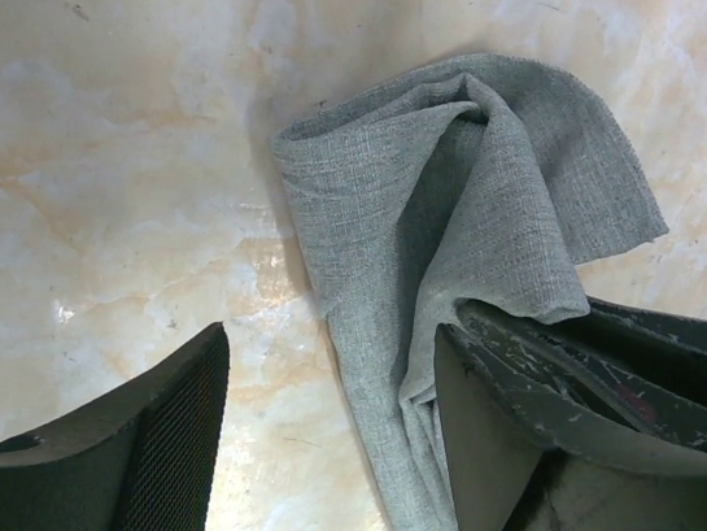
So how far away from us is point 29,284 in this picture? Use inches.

6.4 in.

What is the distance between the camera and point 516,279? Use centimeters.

16.1 cm.

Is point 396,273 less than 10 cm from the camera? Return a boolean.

False

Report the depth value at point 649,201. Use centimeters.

16.1 cm.

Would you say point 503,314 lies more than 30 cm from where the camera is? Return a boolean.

False

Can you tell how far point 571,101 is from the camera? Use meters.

0.178 m.

